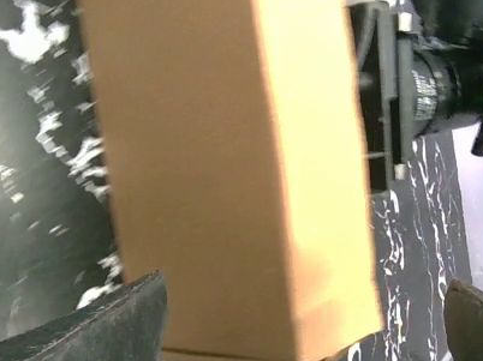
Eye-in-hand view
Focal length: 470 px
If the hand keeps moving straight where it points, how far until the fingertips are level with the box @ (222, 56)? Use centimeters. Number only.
6.3
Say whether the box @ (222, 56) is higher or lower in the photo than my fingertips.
higher
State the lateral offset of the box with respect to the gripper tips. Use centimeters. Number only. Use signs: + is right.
-2.7
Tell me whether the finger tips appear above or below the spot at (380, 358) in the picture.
above
